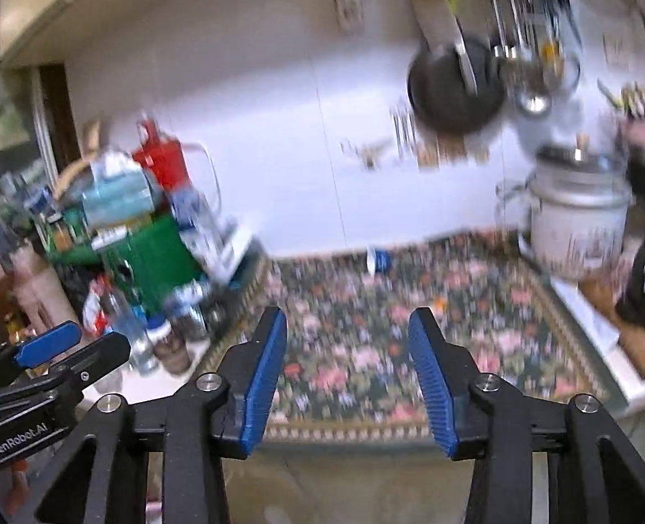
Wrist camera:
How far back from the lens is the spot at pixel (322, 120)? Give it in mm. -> about 781 millimetres
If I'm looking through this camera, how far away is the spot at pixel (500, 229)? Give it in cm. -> about 75.5 centimetres
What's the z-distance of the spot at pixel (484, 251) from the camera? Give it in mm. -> about 815 millimetres
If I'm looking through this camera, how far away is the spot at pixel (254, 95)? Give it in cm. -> about 77.7 centimetres
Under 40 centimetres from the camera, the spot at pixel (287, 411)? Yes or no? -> no
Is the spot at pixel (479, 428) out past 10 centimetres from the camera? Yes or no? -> no
